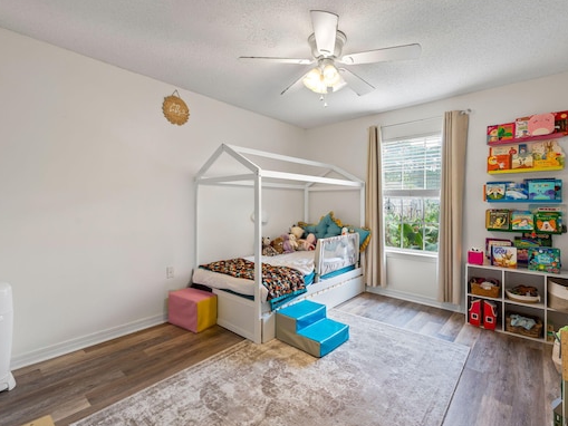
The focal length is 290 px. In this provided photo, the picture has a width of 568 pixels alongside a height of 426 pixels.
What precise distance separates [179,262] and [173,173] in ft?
3.19

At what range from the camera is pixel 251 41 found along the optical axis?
2227 millimetres

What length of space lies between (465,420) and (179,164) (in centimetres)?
318

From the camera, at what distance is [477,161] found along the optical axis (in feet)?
10.4

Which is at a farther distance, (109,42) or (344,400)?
(109,42)

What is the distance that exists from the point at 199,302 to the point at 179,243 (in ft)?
2.40

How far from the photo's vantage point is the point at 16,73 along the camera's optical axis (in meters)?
2.21

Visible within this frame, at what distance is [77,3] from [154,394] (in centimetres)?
257

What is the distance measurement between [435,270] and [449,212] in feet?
2.49

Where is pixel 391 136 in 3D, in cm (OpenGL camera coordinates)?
(145, 103, -387)

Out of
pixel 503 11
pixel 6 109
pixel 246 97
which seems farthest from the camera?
pixel 246 97

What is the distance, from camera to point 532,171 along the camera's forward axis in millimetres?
2796

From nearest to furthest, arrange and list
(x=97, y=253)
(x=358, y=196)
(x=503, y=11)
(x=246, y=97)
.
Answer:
(x=503, y=11) → (x=97, y=253) → (x=246, y=97) → (x=358, y=196)

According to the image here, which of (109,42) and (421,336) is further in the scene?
(421,336)

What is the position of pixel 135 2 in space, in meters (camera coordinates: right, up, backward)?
(-0.94, 1.34, -1.84)

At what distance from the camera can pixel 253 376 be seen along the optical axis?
2.13m

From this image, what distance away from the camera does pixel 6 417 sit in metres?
1.76

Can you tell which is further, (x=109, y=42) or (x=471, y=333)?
(x=471, y=333)

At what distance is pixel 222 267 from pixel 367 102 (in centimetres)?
259

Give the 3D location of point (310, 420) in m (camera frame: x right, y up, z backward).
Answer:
(0.16, -1.20, -1.72)

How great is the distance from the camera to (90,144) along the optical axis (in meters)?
2.59

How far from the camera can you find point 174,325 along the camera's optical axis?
3.01 metres

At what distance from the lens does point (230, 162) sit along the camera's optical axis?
3.71m
